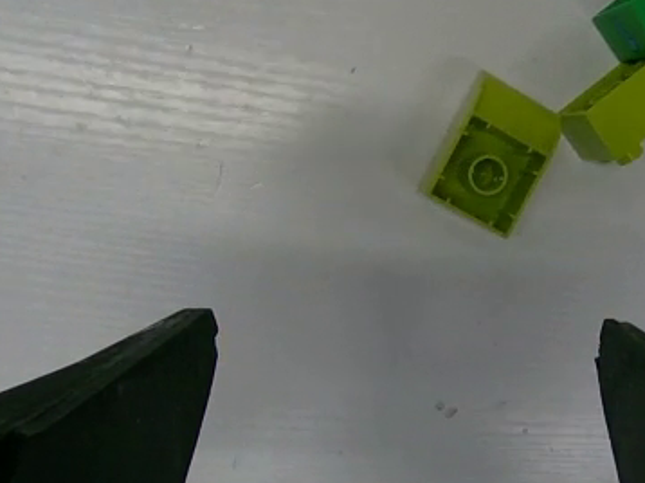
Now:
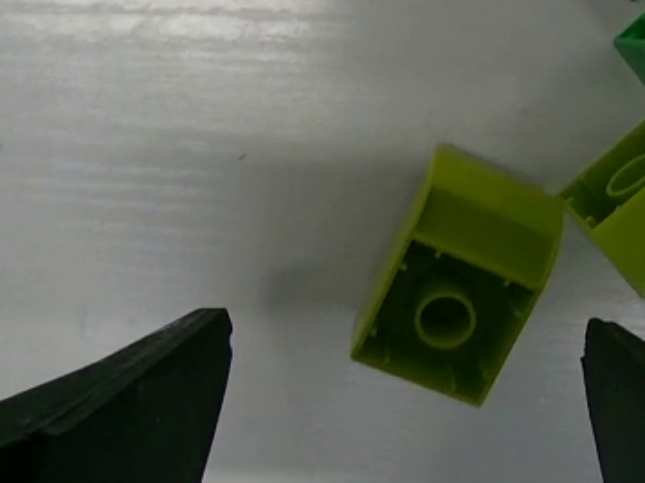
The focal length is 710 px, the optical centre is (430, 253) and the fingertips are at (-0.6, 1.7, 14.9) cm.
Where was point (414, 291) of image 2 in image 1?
[469, 153]
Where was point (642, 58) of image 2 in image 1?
[611, 21]
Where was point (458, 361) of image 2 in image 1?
[495, 205]
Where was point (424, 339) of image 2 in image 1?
[474, 188]
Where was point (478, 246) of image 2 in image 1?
[511, 124]
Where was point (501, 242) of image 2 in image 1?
[526, 124]
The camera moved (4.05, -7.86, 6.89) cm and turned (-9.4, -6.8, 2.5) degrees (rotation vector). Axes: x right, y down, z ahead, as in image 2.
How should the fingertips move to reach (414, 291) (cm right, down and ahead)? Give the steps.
Same point in image 1: (469, 153)
Lens distortion: small
Corrected for the turn = (469, 153) rotated by (9.4, 6.8, -2.5) degrees = (551, 24)
Disparity in y = 24 − 291 = -267 px
Pixels from centre = 24 − 253 = -229 px
Depth = (focal length × move down − pixels from centre × move ahead) / disparity = (710 × (-7.86) − (-229) × 6.89) / (-267) = (-5580.6 − (-1577.81)) / (-267) = -4002.79 / (-267) = 15.0 cm
Right of the camera = (x − centre x) × depth / focal length = (414 − 430) × 15.0 / 710 = -0.3 cm
Down from the camera = (y − centre y) × depth / focal length = (291 − 253) × 15.0 / 710 = 0.8 cm
From the fingertips = (right, down, depth) − fingertips = (-0.3, 0.8, 15.0) − (-0.6, 1.7, 14.9) = (0.3, -0.9, 0.1) cm
Is that point where the fingertips would close? maybe
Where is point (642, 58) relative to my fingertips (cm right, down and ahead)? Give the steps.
Same point in image 1: (611, 21)
Lens distortion: small
Corrected for the turn = (611, 21) rotated by (9.4, 6.8, -2.5) degrees = (707, -140)
Disparity in y = -140 − 58 = -198 px
Pixels from centre = -140 − 253 = -393 px
Depth = (focal length × move down − pixels from centre × move ahead) / disparity = (710 × (-7.86) − (-393) × 6.89) / (-198) = (-5580.6 − (-2707.77)) / (-198) = -2872.83 / (-198) = 14.5 cm
Right of the camera = (x − centre x) × depth / focal length = (642 − 430) × 14.5 / 710 = 4.3 cm
Down from the camera = (y − centre y) × depth / focal length = (58 − 253) × 14.5 / 710 = -4.0 cm
From the fingertips = (right, down, depth) − fingertips = (4.3, -4.0, 14.5) − (-0.6, 1.7, 14.9) = (4.9, -5.7, -0.4) cm
Is that point where the fingertips would close? no
